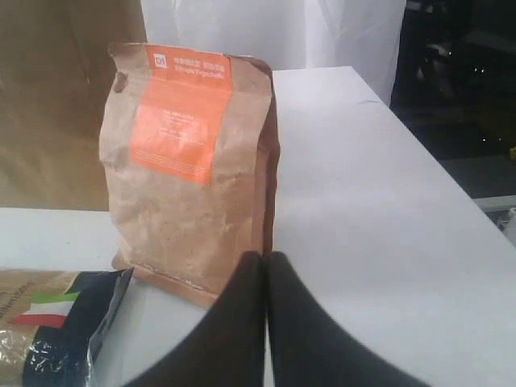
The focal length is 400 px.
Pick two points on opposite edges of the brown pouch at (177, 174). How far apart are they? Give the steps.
Real size ≈ 13.5 cm
Edges: (105, 169), (276, 183)
Size in pixels = √((276 - 105)² + (183 - 169)²) = 172 px
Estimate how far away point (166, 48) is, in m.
0.267
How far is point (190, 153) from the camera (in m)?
0.267
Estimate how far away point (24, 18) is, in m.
0.302
